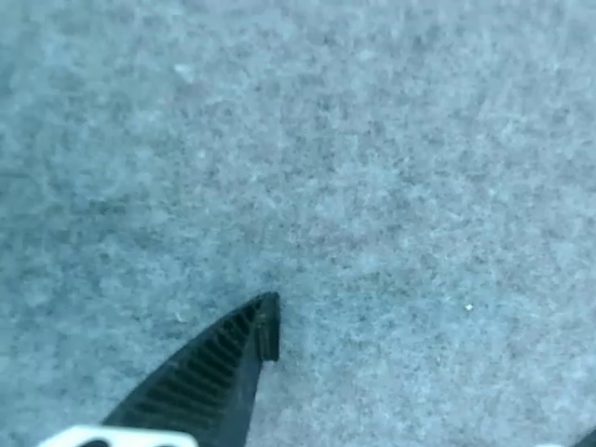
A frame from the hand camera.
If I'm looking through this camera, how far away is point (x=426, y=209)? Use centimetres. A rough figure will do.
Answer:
Looks like 12 cm.
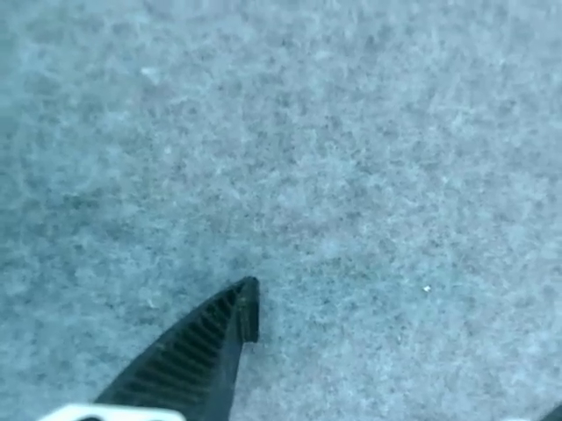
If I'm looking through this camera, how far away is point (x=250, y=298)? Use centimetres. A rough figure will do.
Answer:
Looks like 11 cm.
